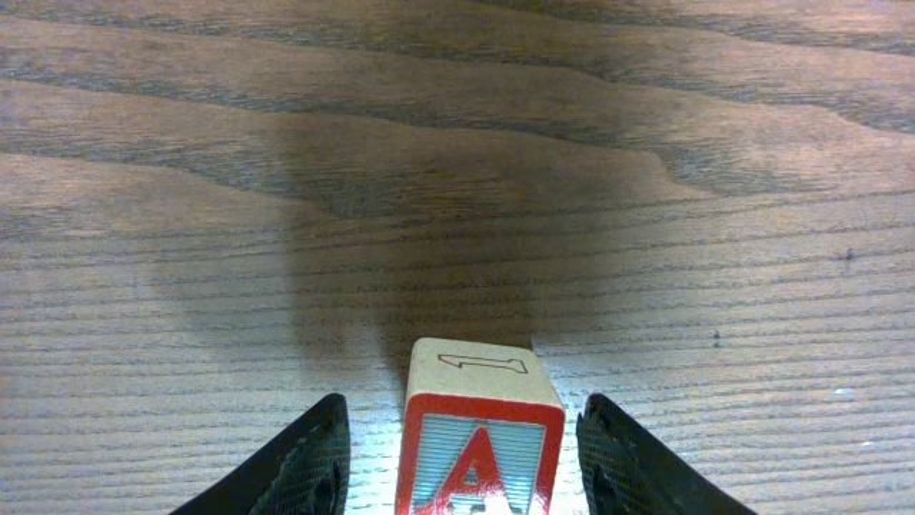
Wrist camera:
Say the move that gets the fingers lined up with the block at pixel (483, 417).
0.005m to the right, then 0.009m up
